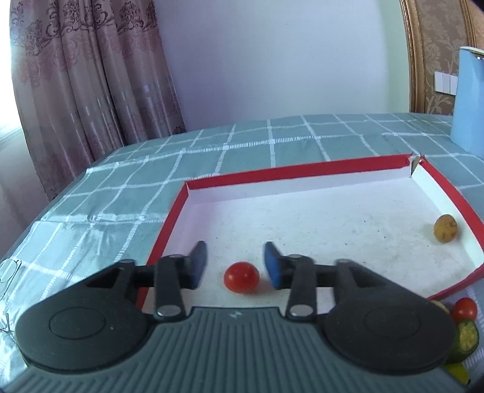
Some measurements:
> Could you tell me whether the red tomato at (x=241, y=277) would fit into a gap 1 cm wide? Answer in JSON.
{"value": false}
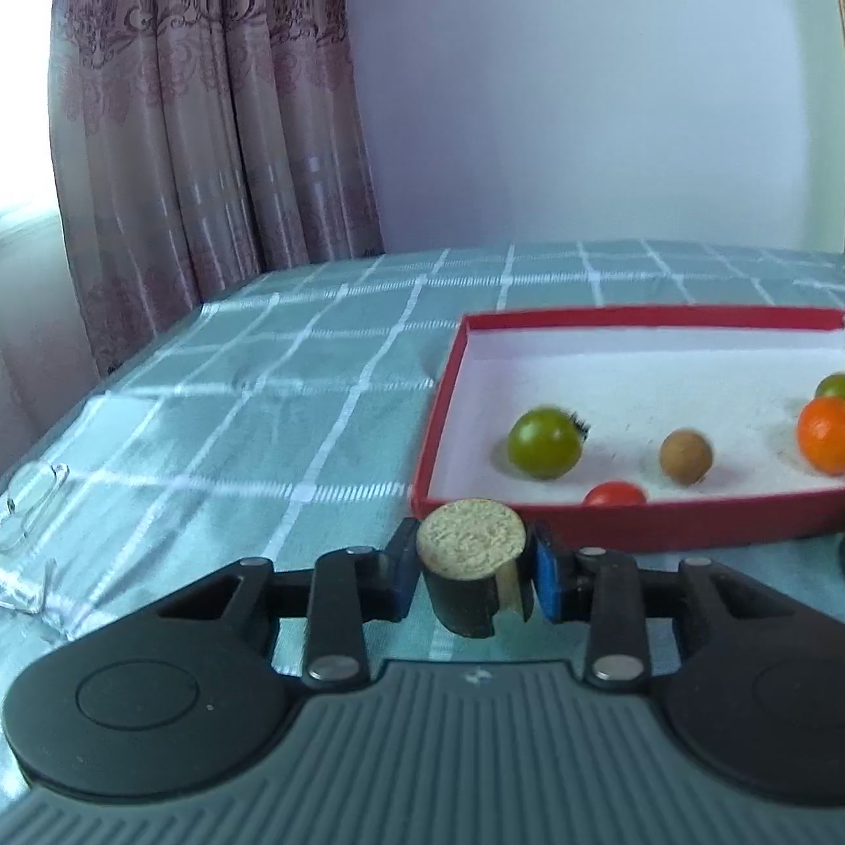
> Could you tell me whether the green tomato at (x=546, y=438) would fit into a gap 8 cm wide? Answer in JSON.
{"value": true}
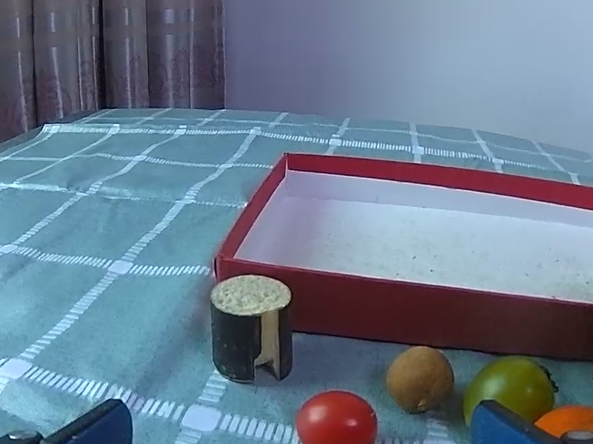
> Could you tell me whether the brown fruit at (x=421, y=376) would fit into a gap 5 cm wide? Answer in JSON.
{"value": true}
